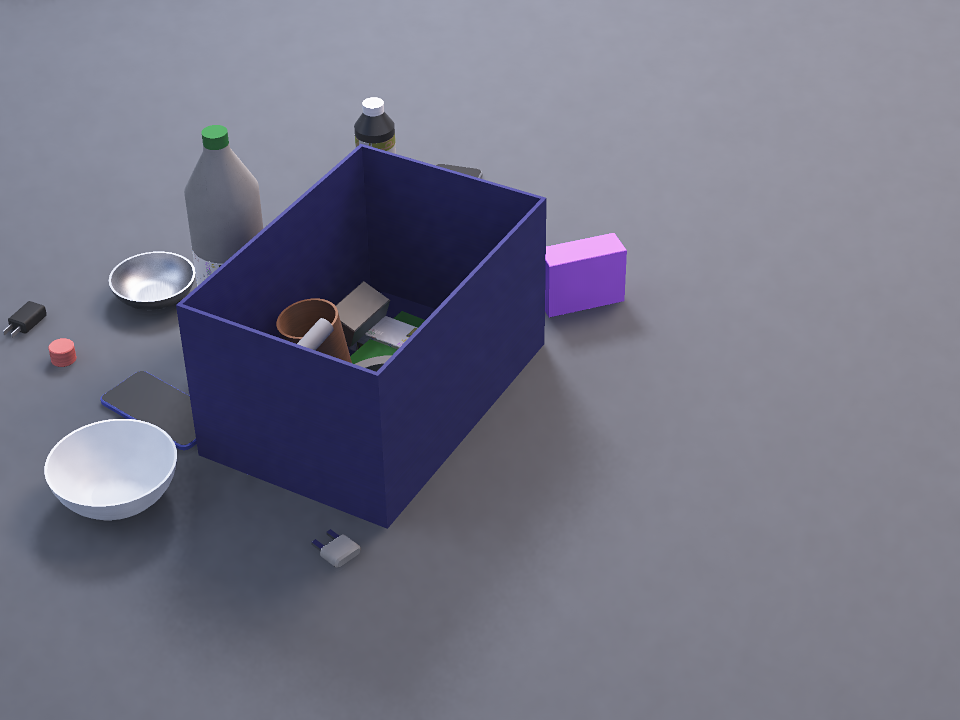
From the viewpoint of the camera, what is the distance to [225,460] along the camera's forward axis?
2029 millimetres

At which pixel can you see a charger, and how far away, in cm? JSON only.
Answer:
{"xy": [25, 318], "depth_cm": 223.2}

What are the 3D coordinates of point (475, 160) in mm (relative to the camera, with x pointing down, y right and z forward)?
(-291, -7, 2549)

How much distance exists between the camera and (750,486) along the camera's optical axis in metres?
1.997

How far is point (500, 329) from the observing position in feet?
6.779

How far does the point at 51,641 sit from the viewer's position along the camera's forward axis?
182.4cm

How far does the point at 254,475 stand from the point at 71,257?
53.3cm

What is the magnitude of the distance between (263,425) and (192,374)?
0.100 meters

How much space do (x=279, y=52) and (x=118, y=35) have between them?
277 mm

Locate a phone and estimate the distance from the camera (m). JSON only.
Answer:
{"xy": [154, 406], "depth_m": 2.108}

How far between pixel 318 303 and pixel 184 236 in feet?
1.308

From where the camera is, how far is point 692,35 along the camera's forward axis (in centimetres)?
283.9

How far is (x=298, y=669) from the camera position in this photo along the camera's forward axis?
1.790 metres

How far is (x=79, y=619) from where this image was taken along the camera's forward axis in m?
1.848

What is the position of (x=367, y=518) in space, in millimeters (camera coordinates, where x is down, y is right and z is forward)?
(178, -126, 1957)

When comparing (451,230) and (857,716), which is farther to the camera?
(451,230)

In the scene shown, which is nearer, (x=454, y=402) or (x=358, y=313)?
(x=454, y=402)

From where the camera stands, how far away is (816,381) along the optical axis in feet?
7.031

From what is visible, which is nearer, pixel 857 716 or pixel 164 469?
pixel 857 716
